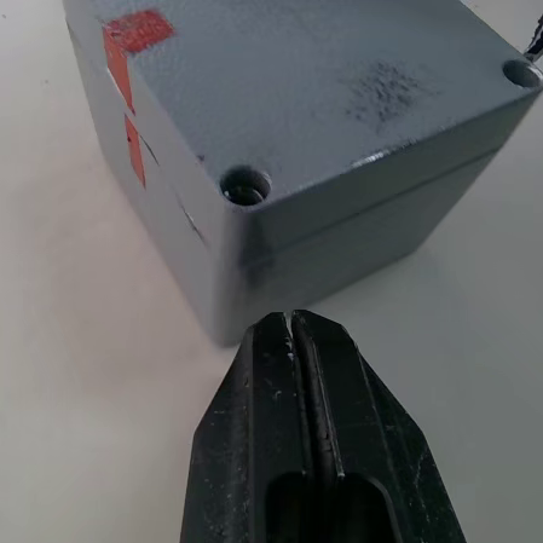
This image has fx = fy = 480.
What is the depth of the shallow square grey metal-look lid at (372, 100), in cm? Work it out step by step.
Real size ~ 7.0 cm
Edges: (157, 100), (515, 100)
Apparent size = 515 - 157 = 358 px
Distance from the camera = focal length * real size / apparent size = 480 * 7.0 / 358 = 9.4 cm
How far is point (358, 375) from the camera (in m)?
0.069
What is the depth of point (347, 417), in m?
0.063
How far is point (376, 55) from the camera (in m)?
0.097
